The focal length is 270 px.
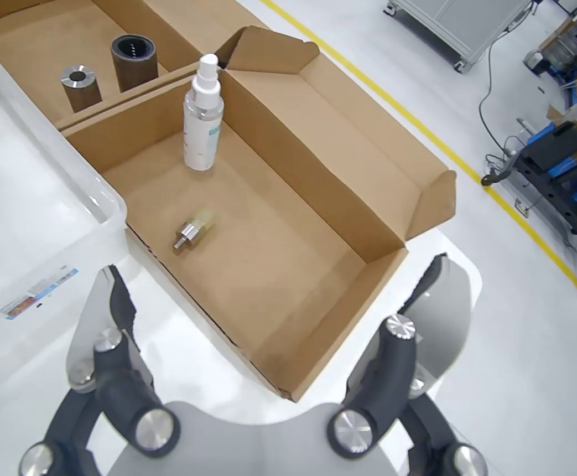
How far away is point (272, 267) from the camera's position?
1.059ft

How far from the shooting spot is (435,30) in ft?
8.161

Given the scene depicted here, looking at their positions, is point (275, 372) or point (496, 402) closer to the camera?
point (275, 372)

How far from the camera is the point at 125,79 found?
30.4cm

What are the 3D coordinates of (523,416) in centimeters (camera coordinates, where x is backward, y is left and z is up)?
(-116.4, -108.3, -81.7)

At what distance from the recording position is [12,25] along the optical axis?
12.89 inches

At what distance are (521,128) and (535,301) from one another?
174.7cm

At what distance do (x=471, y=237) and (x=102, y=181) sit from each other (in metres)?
1.796

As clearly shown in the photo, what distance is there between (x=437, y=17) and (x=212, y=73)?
321.0 cm

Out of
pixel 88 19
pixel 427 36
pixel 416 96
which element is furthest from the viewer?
pixel 427 36

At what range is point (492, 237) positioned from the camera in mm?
1634

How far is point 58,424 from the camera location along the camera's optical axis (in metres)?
0.066

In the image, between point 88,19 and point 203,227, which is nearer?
point 203,227

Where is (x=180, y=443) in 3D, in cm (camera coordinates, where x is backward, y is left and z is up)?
(-5.2, 2.3, -4.4)

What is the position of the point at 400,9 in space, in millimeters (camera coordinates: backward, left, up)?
(-2624, -1108, 2258)

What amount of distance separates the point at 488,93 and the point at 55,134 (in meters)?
3.343

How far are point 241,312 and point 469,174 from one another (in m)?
2.035

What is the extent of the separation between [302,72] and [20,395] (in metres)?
0.596

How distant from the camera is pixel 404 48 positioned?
91.73 inches

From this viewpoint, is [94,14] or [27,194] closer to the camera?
[27,194]

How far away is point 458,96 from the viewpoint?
7.435 ft

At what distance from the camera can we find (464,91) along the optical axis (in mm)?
2366

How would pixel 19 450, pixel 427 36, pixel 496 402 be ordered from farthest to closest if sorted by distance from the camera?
1. pixel 427 36
2. pixel 496 402
3. pixel 19 450
